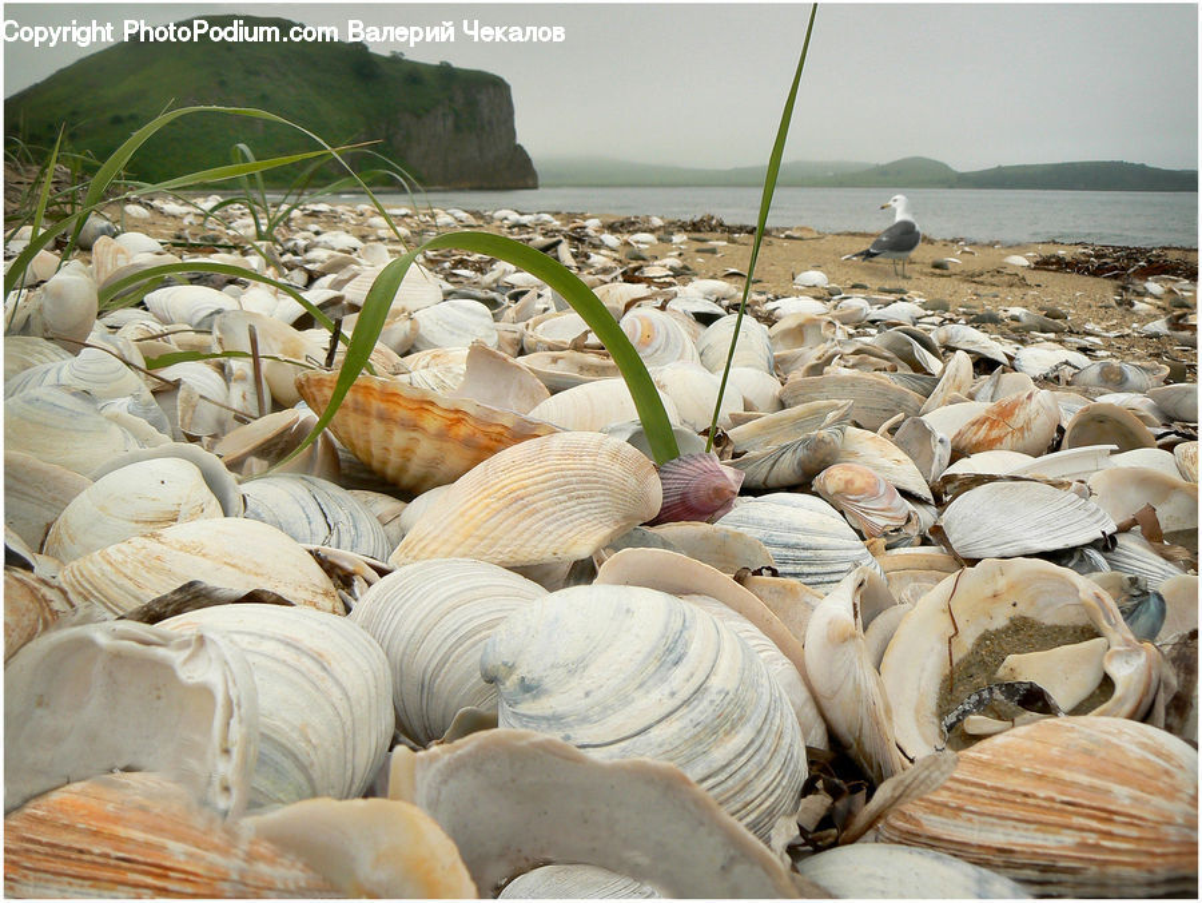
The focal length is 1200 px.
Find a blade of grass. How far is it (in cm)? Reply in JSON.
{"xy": [532, 267], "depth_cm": 36.4}
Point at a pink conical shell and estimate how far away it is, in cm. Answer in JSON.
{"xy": [697, 488], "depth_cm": 42.1}
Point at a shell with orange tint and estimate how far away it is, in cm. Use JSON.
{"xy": [538, 502], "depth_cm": 38.8}
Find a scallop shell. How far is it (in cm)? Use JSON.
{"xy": [615, 708], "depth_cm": 28.1}
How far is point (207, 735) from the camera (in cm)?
25.5
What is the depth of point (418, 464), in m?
0.441
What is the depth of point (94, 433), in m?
0.424
